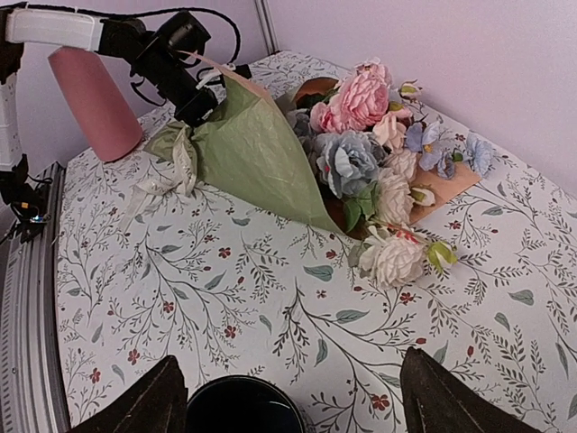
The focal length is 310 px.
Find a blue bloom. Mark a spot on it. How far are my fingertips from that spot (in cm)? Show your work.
Where the fingertips would meet: pixel (294, 372), depth: about 9.3 cm
Blue bloom: pixel (347, 164), depth: about 29.7 cm
Ahead = object depth - fingertip depth = 29.7 - 9.3 = 20.4 cm
Right of the fingertips: about 5.5 cm
Down from the fingertips: about -10.2 cm
Distance = sqrt(ahead^2 + right^2 + down^2) = sqrt(20.4^2 + 5.5^2 + (-10.2)^2) = 23.5 cm
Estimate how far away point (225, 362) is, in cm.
27.6
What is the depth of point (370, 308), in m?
0.287
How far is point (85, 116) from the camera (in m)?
0.499
